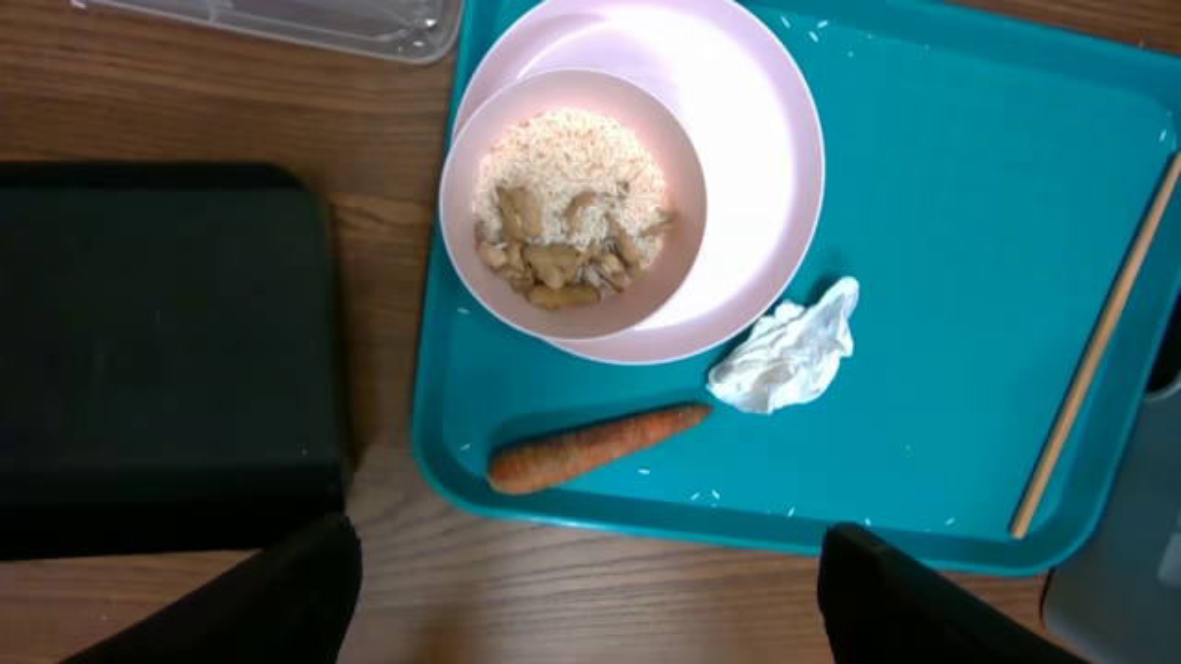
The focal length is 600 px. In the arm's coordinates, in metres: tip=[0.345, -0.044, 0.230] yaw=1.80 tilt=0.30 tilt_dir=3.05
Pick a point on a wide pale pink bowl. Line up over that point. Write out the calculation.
Wide pale pink bowl: at (567, 89)
Where the gripper would land: (551, 334)
Offset right in the image: about 0.007 m
Offset up in the image: about 0.111 m
Image right, in the arm's axes = (cos(yaw), sin(yaw)) = (cos(1.80), sin(1.80)) = (-0.227, 0.974)
Image up, in the arm's axes = (-sin(yaw), cos(yaw)) = (-0.974, -0.227)
Move = offset right * image right + offset up * image up = 0.007 * (-0.227, 0.974) + 0.111 * (-0.974, -0.227) = (-0.110, -0.018) m
New position = tip + move = (0.345, -0.044) + (-0.110, -0.018) = (0.235, -0.062) m
Distance to move = sqrt((-0.110)^2 + (-0.018)^2) = 0.111 m
Lined up already (within 0.02 m)? 0.111 >= 0.02, so no
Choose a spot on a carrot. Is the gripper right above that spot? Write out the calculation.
Carrot: at (543, 462)
Where the gripper would land: (551, 334)
Offset right in the image: about -0.004 m
Offset up in the image: about -0.074 m
Image right, in the arm's axes = (cos(yaw), sin(yaw)) = (cos(1.80), sin(1.80)) = (-0.227, 0.974)
Image up, in the arm's axes = (-sin(yaw), cos(yaw)) = (-0.974, -0.227)
Move = offset right * image right + offset up * image up = -0.004 * (-0.227, 0.974) + (-0.074) * (-0.974, -0.227) = (0.073, 0.013) m
New position = tip + move = (0.345, -0.044) + (0.073, 0.013) = (0.418, -0.031) m
Distance to move = sqrt(0.073^2 + 0.013^2) = 0.074 m
Lined up (within 0.02 m)? 0.074 >= 0.02, so no
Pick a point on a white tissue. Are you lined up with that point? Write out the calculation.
White tissue: at (777, 371)
Where the gripper would land: (551, 334)
Offset right in the image: about 0.121 m
Offset up in the image: about -0.024 m
Image right, in the arm's axes = (cos(yaw), sin(yaw)) = (cos(1.80), sin(1.80)) = (-0.227, 0.974)
Image up, in the arm's axes = (-sin(yaw), cos(yaw)) = (-0.974, -0.227)
Move = offset right * image right + offset up * image up = 0.121 * (-0.227, 0.974) + (-0.024) * (-0.974, -0.227) = (-0.004, 0.123) m
New position = tip + move = (0.345, -0.044) + (-0.004, 0.123) = (0.341, 0.079) m
Distance to move = sqrt((-0.004)^2 + 0.123^2) = 0.123 m
Lined up (within 0.02 m)? 0.123 >= 0.02, so no
